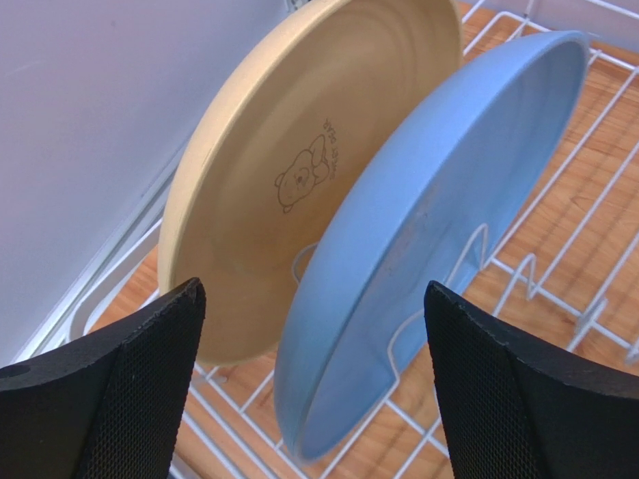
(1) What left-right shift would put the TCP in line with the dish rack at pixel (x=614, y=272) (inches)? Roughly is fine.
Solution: right 8 in
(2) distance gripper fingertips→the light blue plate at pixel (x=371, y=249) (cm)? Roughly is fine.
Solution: 4 cm
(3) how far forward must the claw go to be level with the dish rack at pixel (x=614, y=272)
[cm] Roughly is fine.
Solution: 8 cm
